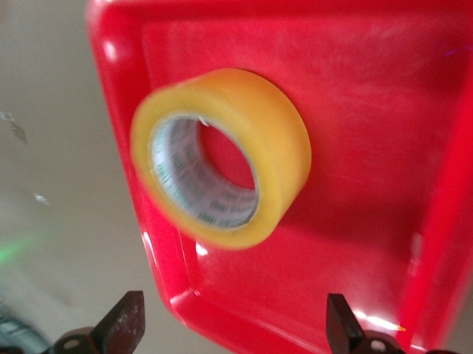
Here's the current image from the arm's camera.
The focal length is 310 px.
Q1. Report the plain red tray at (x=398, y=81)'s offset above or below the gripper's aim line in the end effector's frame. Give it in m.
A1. 0.115 metres up

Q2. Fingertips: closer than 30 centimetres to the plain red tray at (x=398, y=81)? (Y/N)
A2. Y

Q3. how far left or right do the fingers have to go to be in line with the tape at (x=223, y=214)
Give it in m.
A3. 0.014 metres to the left

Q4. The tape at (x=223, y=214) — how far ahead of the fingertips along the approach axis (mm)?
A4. 68 millimetres

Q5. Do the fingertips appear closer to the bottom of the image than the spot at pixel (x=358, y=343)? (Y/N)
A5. N

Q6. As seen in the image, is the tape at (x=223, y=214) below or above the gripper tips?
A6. above

